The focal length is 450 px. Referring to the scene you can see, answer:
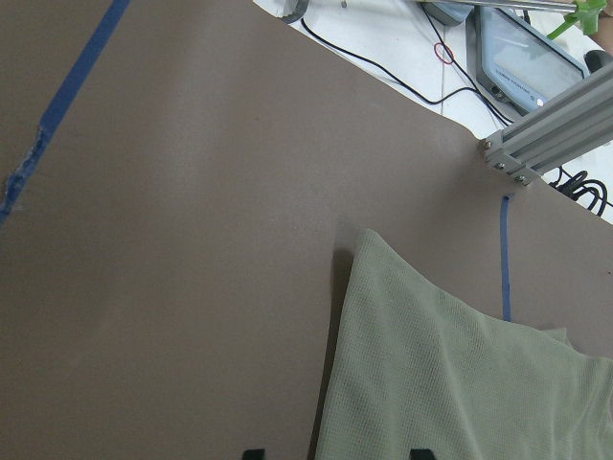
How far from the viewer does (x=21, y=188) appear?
0.812ft

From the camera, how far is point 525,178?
483mm

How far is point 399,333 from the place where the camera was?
1.111 ft

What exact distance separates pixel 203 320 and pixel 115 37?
206 millimetres

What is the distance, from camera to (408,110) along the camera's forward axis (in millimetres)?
445

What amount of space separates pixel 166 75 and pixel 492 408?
36.2cm

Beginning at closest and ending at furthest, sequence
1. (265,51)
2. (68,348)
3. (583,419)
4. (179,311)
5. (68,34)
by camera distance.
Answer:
1. (68,348)
2. (179,311)
3. (68,34)
4. (265,51)
5. (583,419)

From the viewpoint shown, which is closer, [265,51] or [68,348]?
[68,348]

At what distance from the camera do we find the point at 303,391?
0.944 feet

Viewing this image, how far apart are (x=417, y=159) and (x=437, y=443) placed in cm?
24.6

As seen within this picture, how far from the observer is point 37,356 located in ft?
0.736

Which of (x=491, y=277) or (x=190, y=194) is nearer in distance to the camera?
(x=190, y=194)

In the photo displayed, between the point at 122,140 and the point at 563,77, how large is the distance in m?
0.868

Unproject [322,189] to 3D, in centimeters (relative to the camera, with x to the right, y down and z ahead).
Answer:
(1.2, -3.5, 35.5)

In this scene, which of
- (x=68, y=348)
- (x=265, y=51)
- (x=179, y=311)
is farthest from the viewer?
(x=265, y=51)

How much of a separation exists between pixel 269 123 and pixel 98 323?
0.635 feet

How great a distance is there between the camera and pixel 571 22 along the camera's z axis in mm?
897

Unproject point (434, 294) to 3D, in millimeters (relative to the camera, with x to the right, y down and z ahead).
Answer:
(106, 52, 372)

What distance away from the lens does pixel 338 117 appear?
0.393 metres

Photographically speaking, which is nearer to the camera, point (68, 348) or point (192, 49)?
point (68, 348)

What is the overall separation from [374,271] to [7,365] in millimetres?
240

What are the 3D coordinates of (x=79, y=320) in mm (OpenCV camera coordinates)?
(-122, 47, 239)

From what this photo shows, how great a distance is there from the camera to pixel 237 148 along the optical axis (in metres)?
0.328
